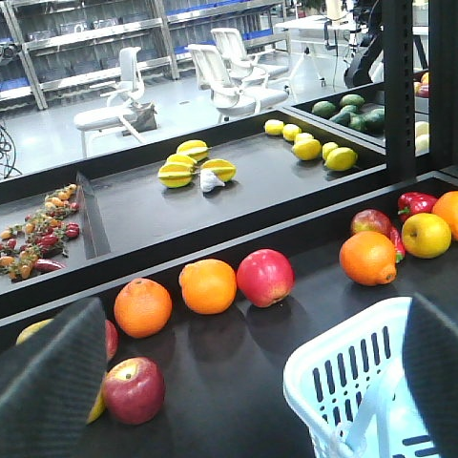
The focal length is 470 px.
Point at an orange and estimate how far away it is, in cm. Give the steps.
Position in the image: (144, 304)
Edges: (123, 288), (162, 327)
Apparent size = √((162 - 123)² + (327 - 288)²) = 55 px
Actual size ≈ 9.0 cm
Depth = focal length · actual size / apparent size = 470 · 9.0 / 55 = 76.9 cm
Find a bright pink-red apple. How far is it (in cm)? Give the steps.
Position in the image: (264, 274)
Edges: (244, 294), (287, 259)
Apparent size = √((287 - 244)² + (294 - 259)²) = 55 px
Actual size ≈ 9.0 cm
Depth = focal length · actual size / apparent size = 470 · 9.0 / 55 = 76.9 cm
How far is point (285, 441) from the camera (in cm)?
56.3
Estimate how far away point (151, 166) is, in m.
1.53
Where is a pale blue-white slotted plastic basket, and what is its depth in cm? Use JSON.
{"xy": [345, 386], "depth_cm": 52.1}
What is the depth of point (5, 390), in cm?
7.5
